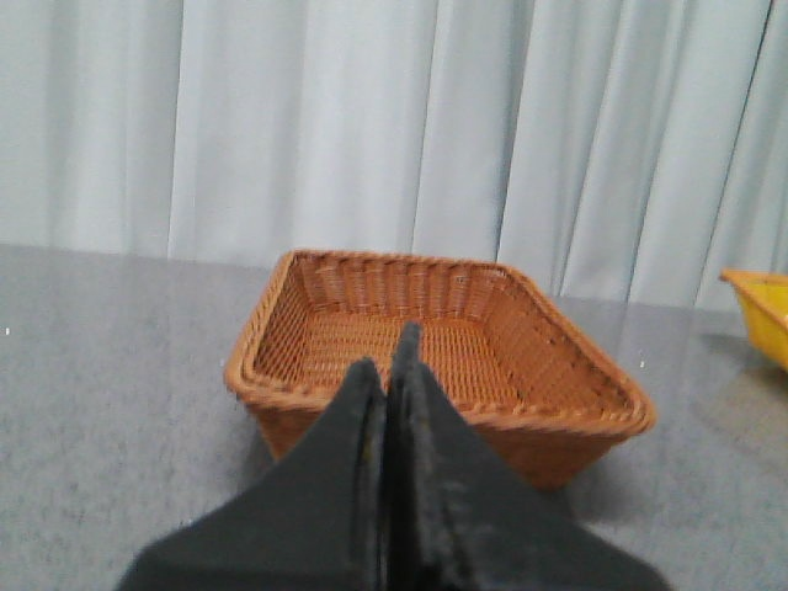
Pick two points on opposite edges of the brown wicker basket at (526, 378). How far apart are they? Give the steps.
True span ≈ 24.2 cm
Edge pixels: (237, 342), (641, 390)
Apparent span = √((641 - 237)² + (390 - 342)²) = 407 px
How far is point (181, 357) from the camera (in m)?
0.502
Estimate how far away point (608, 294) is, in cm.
83.8
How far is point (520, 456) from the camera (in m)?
0.334
